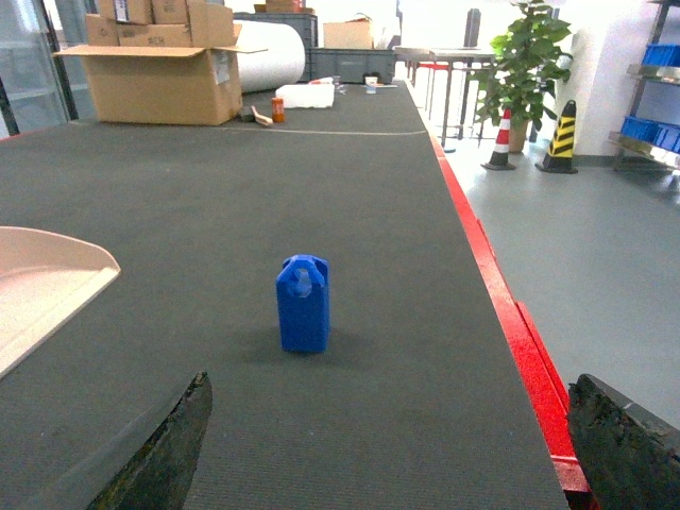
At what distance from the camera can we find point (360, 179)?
3.084 ft

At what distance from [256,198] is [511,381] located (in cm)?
61.5

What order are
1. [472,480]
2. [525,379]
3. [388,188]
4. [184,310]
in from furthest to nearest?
[388,188] > [184,310] > [525,379] > [472,480]

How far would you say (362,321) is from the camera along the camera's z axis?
1.545 ft

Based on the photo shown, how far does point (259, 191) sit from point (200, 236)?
22.8 centimetres

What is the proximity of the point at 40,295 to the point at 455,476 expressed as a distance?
47.9cm

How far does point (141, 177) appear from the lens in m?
0.943

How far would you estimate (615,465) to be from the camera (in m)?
0.082

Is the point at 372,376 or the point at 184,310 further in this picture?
the point at 184,310

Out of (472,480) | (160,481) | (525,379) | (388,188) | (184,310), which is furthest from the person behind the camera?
(388,188)

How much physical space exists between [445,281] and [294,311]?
256 mm

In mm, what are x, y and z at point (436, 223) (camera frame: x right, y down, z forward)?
(147, -70, 740)

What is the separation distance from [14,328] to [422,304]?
0.439 meters

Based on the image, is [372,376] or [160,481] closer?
[160,481]

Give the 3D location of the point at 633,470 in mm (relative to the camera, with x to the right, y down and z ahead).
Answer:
(51, 37, 77)

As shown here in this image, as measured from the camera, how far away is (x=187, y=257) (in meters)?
0.615

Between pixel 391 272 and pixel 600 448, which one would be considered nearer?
pixel 600 448

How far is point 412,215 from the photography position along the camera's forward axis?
0.779 metres

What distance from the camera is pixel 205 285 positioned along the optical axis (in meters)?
0.542

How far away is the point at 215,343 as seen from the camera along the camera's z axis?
17.08 inches

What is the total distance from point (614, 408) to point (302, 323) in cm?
31.4

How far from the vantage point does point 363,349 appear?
429mm

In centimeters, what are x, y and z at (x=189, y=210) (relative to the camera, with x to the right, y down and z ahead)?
(-29.9, -9.8, 77.9)
